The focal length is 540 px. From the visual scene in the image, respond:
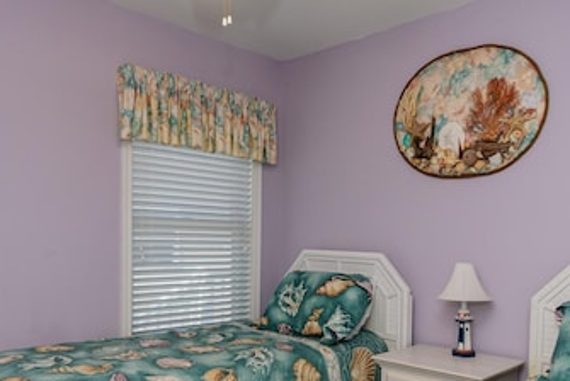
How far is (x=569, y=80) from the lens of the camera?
2.66 meters

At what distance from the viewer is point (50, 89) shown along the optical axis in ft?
9.74

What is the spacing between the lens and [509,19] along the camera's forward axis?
2899 mm

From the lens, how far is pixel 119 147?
10.5 feet

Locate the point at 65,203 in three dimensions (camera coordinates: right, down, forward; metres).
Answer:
(-1.19, 0.08, 2.98)

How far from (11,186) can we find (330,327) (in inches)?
71.9

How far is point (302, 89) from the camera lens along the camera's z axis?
3995 millimetres

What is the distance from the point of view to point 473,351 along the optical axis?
2.72 m

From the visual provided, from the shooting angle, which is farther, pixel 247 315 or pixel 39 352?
pixel 247 315

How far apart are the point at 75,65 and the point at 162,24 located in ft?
2.08

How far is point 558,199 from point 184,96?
2228 millimetres

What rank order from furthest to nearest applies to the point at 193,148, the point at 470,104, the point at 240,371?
the point at 193,148 → the point at 470,104 → the point at 240,371

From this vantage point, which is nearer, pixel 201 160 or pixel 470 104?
pixel 470 104

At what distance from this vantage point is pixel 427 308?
10.1ft

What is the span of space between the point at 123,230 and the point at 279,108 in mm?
1544

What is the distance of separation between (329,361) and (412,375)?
431 millimetres

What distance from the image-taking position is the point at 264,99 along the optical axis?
13.1ft

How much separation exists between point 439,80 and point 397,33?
48 cm

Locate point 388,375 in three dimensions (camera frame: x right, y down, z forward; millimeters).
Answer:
(537, 954, 2656)

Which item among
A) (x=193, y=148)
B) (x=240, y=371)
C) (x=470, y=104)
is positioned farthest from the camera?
(x=193, y=148)

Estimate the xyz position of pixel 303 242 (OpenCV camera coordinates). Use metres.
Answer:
(0.14, 0.39, 3.87)

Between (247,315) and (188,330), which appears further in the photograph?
(247,315)

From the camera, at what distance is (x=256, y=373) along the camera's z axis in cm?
237
